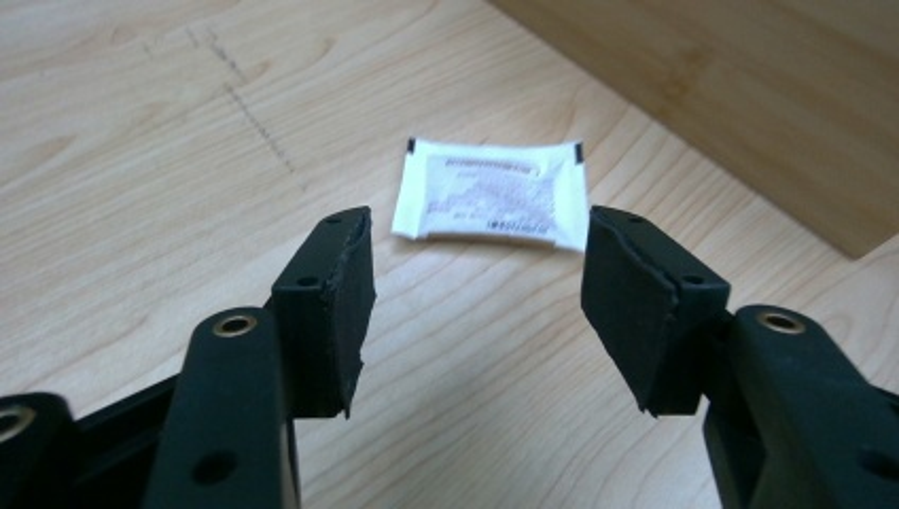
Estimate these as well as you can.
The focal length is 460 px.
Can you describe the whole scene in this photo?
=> A small white packet with printed text lies flat on a light wooden surface. Two black gripper fingers reach in from the bottom of the view, one on each side. A darker wooden board or panel fills the upper right corner.
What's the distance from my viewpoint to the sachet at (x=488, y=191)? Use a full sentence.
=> The distance between the lens and the sachet at (x=488, y=191) is 163 millimetres.
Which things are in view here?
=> A white packet, two black gripper fingers, a light wooden surface and a darker wooden panel are in view.
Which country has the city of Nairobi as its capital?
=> Nairobi is the capital of Kenya.
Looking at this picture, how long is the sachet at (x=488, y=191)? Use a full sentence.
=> Taking its longest dimension, the sachet at (x=488, y=191) measures about 66 millimetres.
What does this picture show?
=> It shows a robot gripper's two black fingers open in front of a small white printed packet on a wooden surface.
